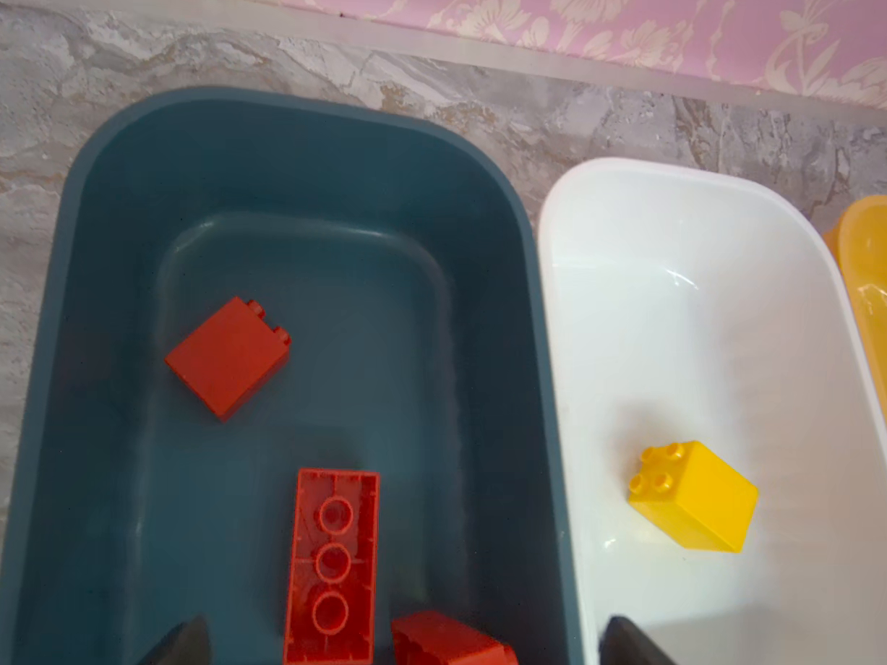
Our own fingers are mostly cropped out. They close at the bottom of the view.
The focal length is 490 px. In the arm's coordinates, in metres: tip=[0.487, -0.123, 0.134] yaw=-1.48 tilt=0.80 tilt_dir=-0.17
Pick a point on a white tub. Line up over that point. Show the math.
White tub: pixel (697, 306)
Going straight down, the gripper lands at: (335, 590)
Gap right in the picture ≈ 0.208 m
Gap up in the picture ≈ 0.135 m
Picture right, in the arm's axes = (cos(yaw), sin(yaw)) = (cos(-1.48), sin(-1.48)) = (0.091, -0.996)
Picture up, in the arm's axes = (-sin(yaw), cos(yaw)) = (0.996, 0.091)
Move = gap right · picture right + gap up · picture up = 0.208 · (0.091, -0.996) + 0.135 · (0.996, 0.091) = (0.153, -0.195) m
Target = tip + move = (0.487, -0.123) + (0.153, -0.195) = (0.640, -0.318) m
Distance to move = √(0.153² + (-0.195)²) = 0.248 m
Lined up before the move (within 0.02 m)? 0.248 ≥ 0.02, so no
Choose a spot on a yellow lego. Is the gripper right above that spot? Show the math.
Yellow lego: pixel (692, 492)
Going straight down, the gripper lands at: (335, 590)
Gap right in the picture ≈ 0.159 m
Gap up in the picture ≈ 0.034 m
Picture right, in the arm's axes = (cos(yaw), sin(yaw)) = (cos(-1.48), sin(-1.48)) = (0.091, -0.996)
Picture up, in the arm's axes = (-sin(yaw), cos(yaw)) = (0.996, 0.091)
Move = gap right · picture right + gap up · picture up = 0.159 · (0.091, -0.996) + 0.034 · (0.996, 0.091) = (0.048, -0.155) m
Target = tip + move = (0.487, -0.123) + (0.048, -0.155) = (0.535, -0.278) m
Distance to move = √(0.048² + (-0.155)²) = 0.162 m
Lined up (within 0.02 m)? 0.162 ≥ 0.02, so no
